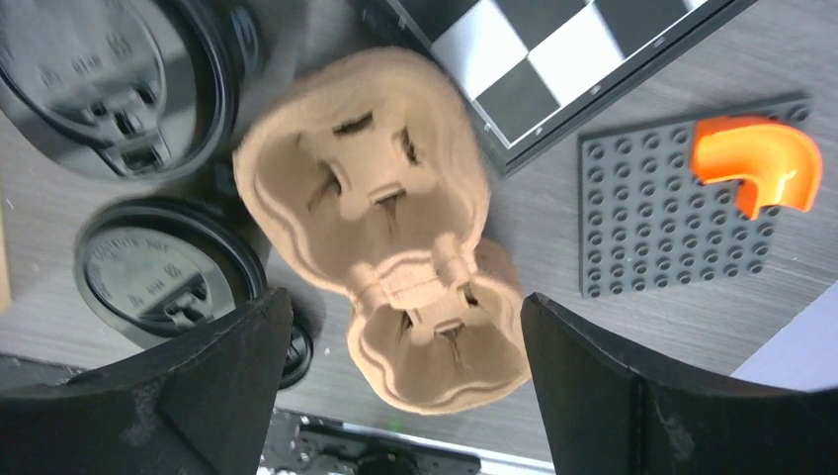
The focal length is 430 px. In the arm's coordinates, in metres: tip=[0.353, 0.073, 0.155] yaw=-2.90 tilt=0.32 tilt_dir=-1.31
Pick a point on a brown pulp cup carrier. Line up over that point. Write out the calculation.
Brown pulp cup carrier: pixel (362, 183)
Going straight down, the gripper lands at: (408, 178)
Offset right in the image ≈ -0.025 m
Offset up in the image ≈ -0.003 m
Image right, in the arm's axes = (cos(yaw), sin(yaw)) = (cos(-2.90), sin(-2.90)) = (-0.971, -0.239)
Image up, in the arm's axes = (-sin(yaw), cos(yaw)) = (0.239, -0.971)
Move = offset right × image right + offset up × image up = -0.025 × (-0.971, -0.239) + (-0.003) × (0.239, -0.971) = (0.024, 0.009) m
New position = tip + move = (0.353, 0.073) + (0.024, 0.009) = (0.377, 0.082) m
Distance to move = √(0.024² + 0.009²) = 0.026 m
Lined up before the move (within 0.02 m)? 0.026 ≥ 0.02, so no
